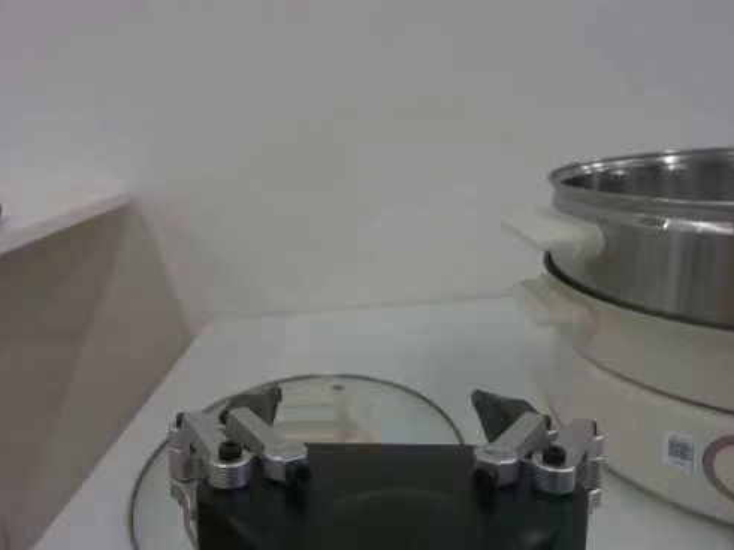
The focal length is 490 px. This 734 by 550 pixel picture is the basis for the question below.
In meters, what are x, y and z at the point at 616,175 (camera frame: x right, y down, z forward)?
(0.229, -0.091, 0.453)

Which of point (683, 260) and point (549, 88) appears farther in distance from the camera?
point (549, 88)

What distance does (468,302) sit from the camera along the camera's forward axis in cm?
72.1

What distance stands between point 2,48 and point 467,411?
0.714 m

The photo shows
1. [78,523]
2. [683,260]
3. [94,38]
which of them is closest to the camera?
[683,260]

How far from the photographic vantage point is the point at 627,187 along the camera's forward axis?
45.9 cm

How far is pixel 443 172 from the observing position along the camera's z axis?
67.0 cm

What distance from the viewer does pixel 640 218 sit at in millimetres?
310

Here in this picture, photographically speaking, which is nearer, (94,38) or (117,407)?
(94,38)

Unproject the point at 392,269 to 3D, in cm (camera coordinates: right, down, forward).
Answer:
(3.7, -0.8, 71.9)

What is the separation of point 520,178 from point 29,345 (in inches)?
31.24

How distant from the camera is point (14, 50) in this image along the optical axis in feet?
2.011

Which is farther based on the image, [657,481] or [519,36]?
[519,36]

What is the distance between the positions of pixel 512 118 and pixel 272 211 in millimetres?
345

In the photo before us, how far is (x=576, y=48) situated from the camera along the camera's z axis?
61.8 cm

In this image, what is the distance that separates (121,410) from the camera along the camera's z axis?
2.650 ft

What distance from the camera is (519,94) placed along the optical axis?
0.635 m

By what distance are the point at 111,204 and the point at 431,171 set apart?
0.436 meters

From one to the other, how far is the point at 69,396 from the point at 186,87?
53.9 cm

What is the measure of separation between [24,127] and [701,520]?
0.844 metres

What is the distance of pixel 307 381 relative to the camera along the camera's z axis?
56.3 centimetres

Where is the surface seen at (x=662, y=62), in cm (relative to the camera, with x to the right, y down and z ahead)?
(37.9, -27.2, 63.0)

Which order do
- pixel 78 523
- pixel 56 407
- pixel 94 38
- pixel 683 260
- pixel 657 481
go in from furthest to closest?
pixel 56 407 > pixel 94 38 > pixel 78 523 > pixel 657 481 > pixel 683 260
